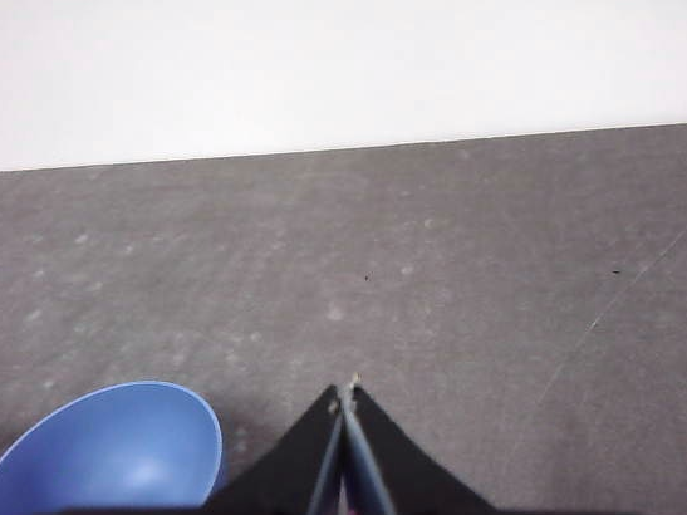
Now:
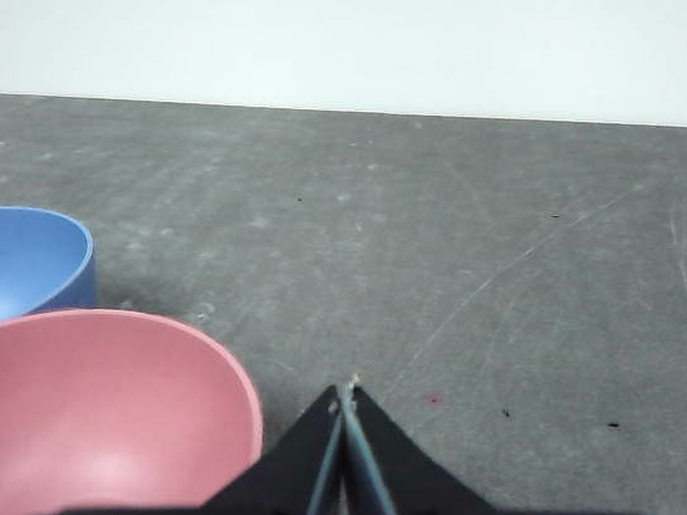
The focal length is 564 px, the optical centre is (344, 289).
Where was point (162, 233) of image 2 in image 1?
[252, 338]
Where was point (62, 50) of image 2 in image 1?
[116, 123]
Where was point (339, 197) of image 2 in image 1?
[403, 270]
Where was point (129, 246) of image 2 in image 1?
[228, 359]
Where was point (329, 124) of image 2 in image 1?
[378, 167]
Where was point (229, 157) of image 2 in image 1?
[292, 228]
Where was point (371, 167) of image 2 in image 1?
[427, 224]
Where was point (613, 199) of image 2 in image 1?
[673, 239]
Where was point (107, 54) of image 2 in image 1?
[158, 121]
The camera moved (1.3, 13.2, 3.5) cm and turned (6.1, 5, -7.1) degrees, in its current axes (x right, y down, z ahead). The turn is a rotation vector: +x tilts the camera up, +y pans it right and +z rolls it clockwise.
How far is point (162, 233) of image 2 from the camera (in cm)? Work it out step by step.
In image 1: (252, 338)
Lens distortion: small
With the camera's turn undone = (252, 338) rotated by (-6.1, -5, 7.1) degrees = (190, 385)
Parallax in y = 385 − 233 = 152 px
Pixels from centre = 385 − 289 = 96 px
Depth = (focal length × move down − pixels from centre × move ahead) ÷ parallax = (564 × 13.2 − 96 × 3.5) ÷ 152 = (7444.8 − 336) ÷ 152 = 7108.8 ÷ 152 = 46.8 cm
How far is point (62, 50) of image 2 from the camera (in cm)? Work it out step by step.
In image 1: (116, 123)
Lens distortion: small
With the camera's turn undone = (116, 123) rotated by (-6.1, -5, 7.1) degrees = (83, 151)
Parallax in y = 151 − 50 = 101 px
Pixels from centre = 151 − 289 = -138 px
Depth = (focal length × move down − pixels from centre × move ahead) ÷ parallax = (564 × 13.2 − (-138) × 3.5) ÷ 101 = (7444.8 − (-483)) ÷ 101 = 7927.8 ÷ 101 = 78.5 cm
